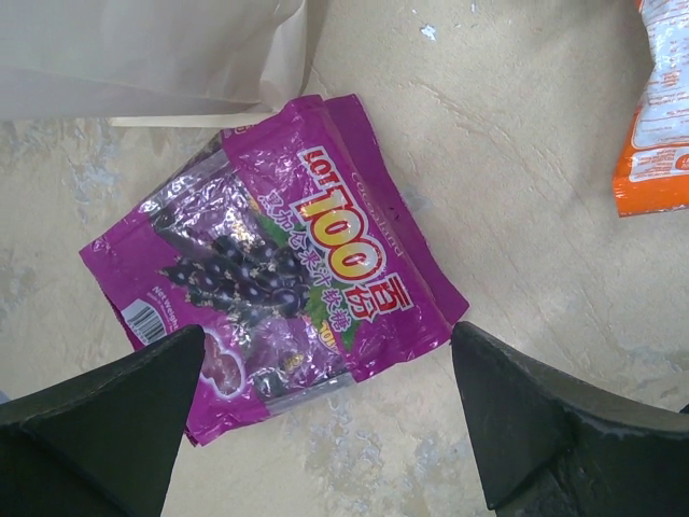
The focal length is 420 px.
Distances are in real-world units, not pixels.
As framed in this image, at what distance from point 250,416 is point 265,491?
0.418ft

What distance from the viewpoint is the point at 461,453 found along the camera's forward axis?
0.257 m

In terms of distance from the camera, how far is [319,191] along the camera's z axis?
18.5 centimetres

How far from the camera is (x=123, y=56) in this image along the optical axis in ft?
0.482

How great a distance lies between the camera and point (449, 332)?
193 mm

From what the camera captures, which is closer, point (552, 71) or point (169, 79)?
point (169, 79)

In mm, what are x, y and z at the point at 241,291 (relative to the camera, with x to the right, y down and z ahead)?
(-54, 14, 208)

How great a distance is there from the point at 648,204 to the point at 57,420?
216 mm

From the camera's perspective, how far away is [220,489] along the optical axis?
31.4 cm

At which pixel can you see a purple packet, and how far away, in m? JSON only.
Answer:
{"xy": [275, 264], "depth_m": 0.200}

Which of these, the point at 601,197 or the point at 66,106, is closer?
the point at 66,106

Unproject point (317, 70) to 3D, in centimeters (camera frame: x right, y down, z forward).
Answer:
(-1.8, -10.4, 22.7)

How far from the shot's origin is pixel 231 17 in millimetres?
171

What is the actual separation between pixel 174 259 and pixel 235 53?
0.102 m

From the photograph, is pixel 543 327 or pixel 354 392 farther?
pixel 354 392

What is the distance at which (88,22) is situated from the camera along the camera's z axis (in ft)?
0.427

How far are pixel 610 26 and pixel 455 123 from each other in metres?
0.079

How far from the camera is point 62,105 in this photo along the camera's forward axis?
153 mm
